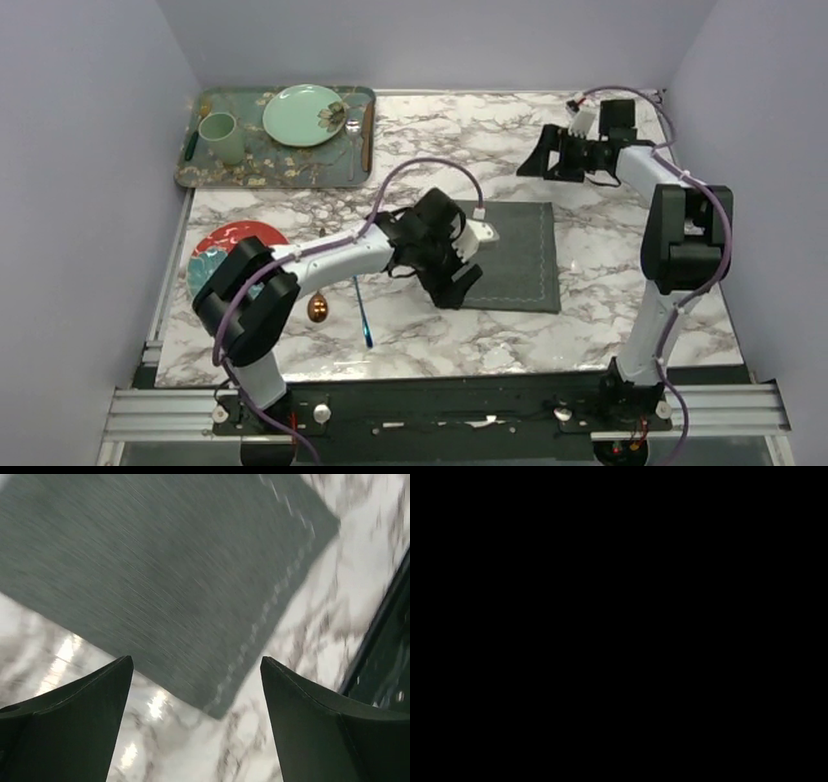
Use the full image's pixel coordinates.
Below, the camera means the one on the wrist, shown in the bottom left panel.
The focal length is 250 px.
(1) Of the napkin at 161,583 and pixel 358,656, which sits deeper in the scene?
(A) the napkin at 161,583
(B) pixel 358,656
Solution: B
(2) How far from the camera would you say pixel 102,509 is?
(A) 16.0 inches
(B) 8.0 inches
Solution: B
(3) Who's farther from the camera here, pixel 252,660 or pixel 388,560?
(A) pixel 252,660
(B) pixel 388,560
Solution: B
